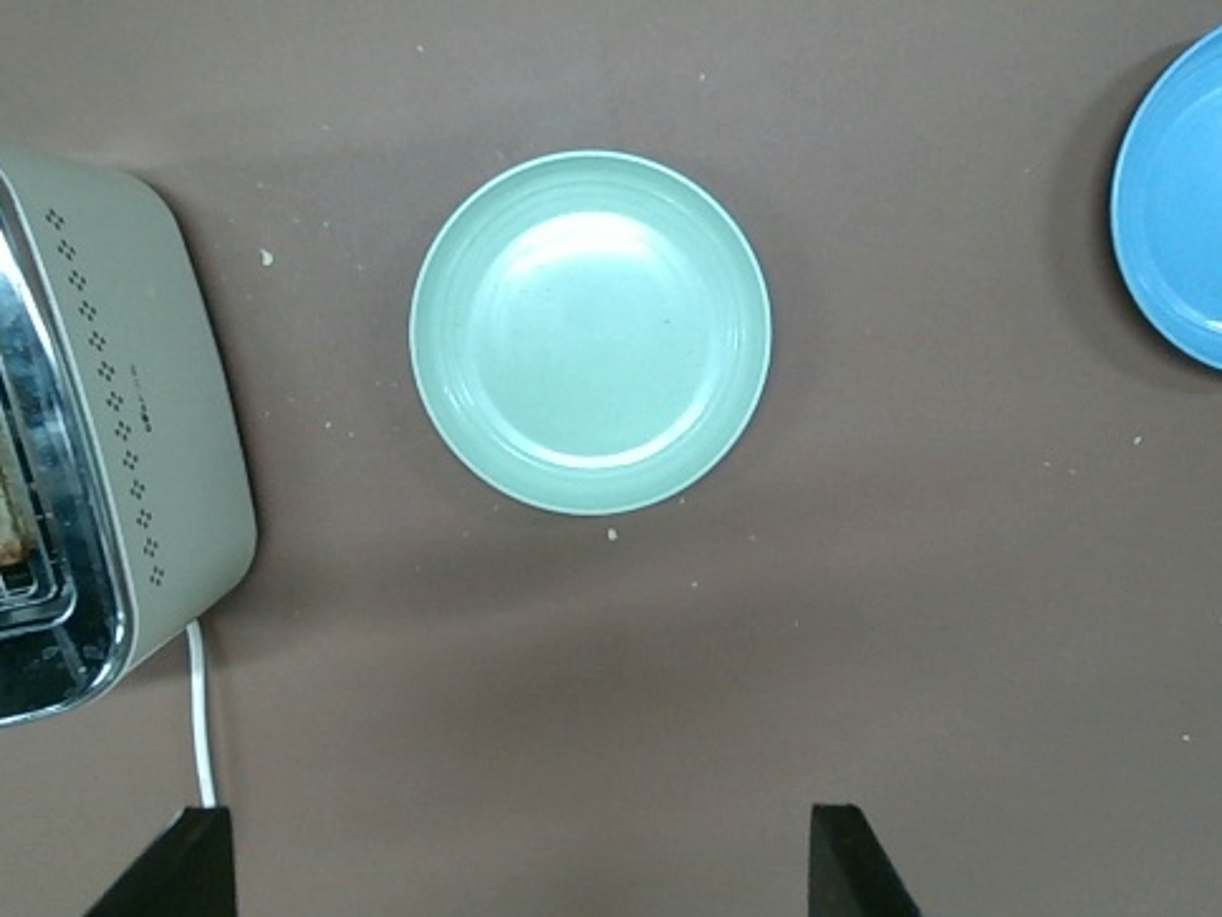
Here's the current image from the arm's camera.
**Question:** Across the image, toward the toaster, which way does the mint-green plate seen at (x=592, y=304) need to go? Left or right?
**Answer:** left

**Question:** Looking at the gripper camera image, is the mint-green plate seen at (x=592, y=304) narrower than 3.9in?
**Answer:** no

